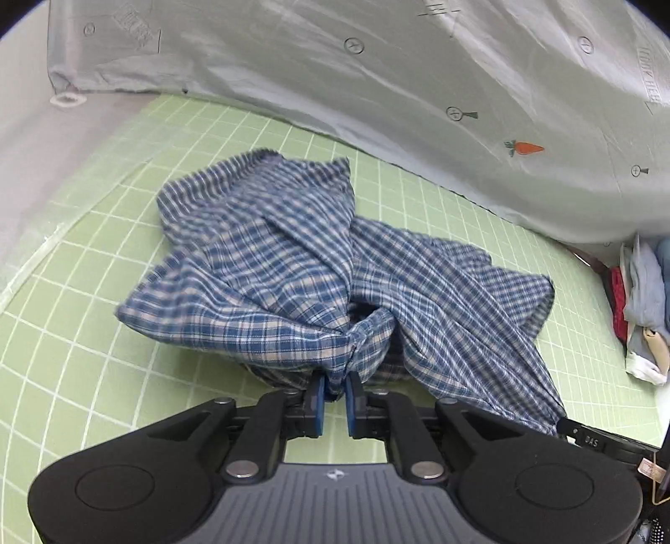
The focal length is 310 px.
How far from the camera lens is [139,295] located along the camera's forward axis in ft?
0.520

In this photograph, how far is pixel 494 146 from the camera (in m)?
0.433

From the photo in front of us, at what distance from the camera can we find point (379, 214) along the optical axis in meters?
0.389

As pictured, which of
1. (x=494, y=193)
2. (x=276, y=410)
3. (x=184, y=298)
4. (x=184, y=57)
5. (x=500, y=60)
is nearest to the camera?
(x=276, y=410)

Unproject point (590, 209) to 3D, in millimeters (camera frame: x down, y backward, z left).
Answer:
(-197, -472, -552)

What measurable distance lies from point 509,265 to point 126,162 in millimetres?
581

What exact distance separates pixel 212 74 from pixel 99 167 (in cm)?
26.0

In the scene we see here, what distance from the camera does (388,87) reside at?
395 mm

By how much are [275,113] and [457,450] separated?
52.4cm

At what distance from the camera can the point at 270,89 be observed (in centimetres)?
41.9

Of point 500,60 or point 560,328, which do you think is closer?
point 500,60

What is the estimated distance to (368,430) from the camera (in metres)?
0.095

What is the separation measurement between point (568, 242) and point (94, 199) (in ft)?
2.900

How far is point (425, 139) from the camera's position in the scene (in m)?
0.459

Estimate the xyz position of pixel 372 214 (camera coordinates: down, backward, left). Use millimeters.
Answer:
(-112, -385, -53)

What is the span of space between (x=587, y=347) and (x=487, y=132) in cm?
43.9

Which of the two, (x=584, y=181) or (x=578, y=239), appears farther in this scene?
(x=578, y=239)

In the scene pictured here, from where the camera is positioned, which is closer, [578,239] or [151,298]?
[151,298]

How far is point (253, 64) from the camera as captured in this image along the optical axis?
386 mm

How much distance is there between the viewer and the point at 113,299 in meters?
0.220

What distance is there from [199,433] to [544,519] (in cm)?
8.1

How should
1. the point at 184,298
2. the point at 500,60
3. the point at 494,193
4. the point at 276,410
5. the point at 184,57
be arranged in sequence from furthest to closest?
1. the point at 494,193
2. the point at 184,57
3. the point at 500,60
4. the point at 184,298
5. the point at 276,410

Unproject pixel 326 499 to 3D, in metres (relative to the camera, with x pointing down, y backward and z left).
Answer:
(0.038, -0.051, 0.001)
